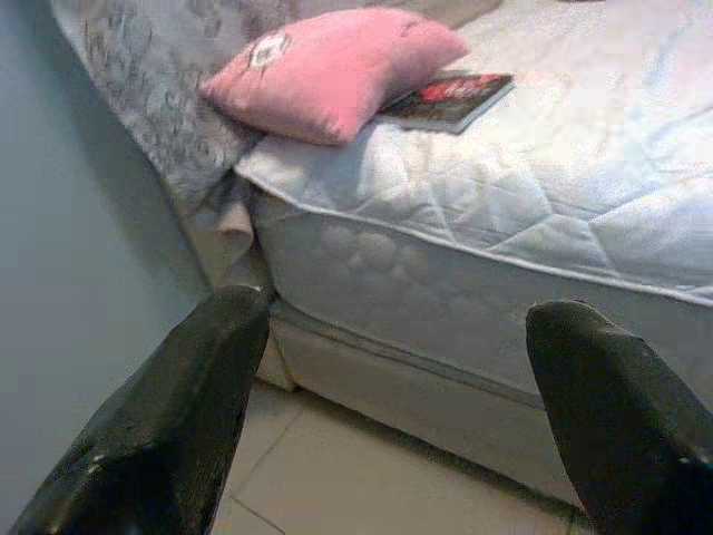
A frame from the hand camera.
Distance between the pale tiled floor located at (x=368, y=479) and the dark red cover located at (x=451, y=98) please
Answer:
66.2 cm
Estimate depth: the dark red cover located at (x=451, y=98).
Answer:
63.3 cm
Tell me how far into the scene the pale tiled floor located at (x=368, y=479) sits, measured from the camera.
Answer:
81.8 cm
